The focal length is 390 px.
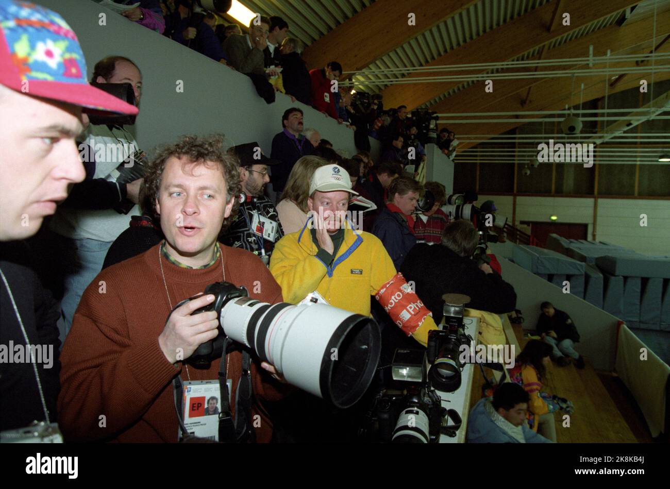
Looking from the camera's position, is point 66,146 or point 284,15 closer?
point 66,146

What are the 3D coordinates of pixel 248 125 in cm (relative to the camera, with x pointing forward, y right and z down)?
(298, -66, -90)

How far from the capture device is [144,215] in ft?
4.29

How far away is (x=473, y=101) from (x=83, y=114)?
12.2 metres

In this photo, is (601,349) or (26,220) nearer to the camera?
(26,220)

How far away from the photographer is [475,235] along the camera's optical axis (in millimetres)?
2590

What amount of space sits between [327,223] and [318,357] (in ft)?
3.39

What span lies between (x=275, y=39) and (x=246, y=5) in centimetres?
153

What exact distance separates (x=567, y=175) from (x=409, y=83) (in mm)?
10590

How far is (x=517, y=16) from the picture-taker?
309 inches

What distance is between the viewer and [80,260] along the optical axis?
57.4 inches

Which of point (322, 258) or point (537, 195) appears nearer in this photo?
point (322, 258)

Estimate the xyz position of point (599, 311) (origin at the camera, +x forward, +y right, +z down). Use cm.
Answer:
(659, 444, 112)

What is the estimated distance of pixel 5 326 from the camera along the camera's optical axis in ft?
2.27

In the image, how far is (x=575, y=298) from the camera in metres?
6.84

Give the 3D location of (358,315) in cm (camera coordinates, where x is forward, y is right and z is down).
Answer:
(80, 5, 14)

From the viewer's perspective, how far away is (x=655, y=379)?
442 centimetres

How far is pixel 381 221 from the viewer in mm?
2773

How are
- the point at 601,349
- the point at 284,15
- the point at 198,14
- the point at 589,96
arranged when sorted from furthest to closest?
the point at 589,96 → the point at 601,349 → the point at 284,15 → the point at 198,14

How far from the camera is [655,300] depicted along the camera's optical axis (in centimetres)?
727

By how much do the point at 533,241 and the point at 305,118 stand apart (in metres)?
13.9

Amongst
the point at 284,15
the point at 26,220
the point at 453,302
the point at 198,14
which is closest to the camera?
the point at 26,220

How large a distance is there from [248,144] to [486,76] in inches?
134
